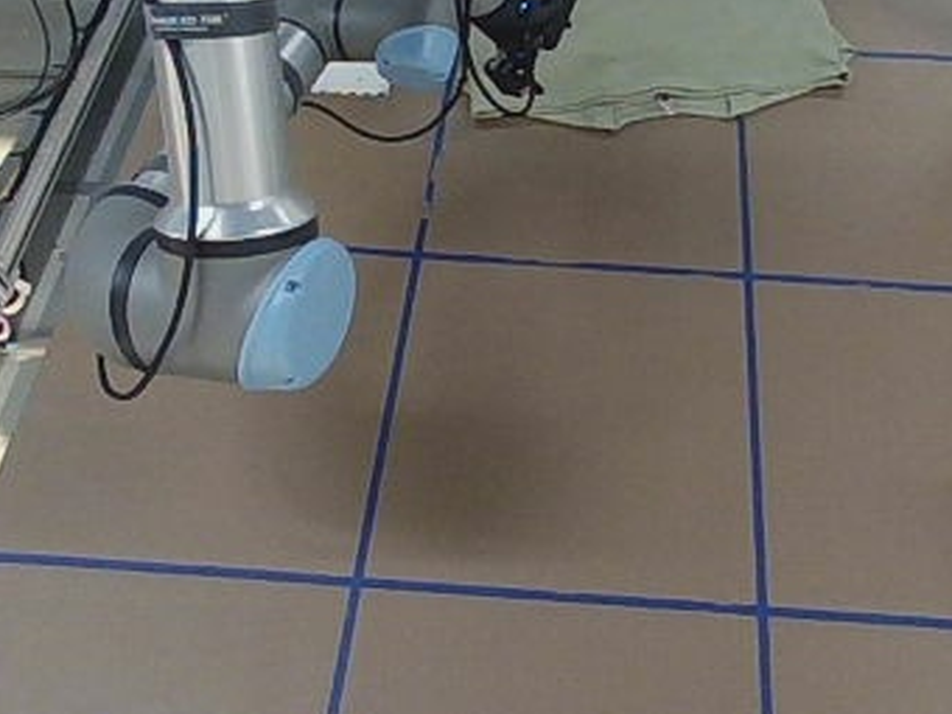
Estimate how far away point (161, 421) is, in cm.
112.2
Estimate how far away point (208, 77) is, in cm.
69.0
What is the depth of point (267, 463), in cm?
109.1
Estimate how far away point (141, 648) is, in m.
0.983
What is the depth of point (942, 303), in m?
1.219
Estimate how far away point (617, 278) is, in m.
1.230
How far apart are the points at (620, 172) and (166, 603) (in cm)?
72.6
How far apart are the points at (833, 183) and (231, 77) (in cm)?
84.9
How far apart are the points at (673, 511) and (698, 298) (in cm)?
27.3
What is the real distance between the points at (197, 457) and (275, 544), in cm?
13.6
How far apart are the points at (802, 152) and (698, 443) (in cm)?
45.4
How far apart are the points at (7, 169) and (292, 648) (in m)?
1.715
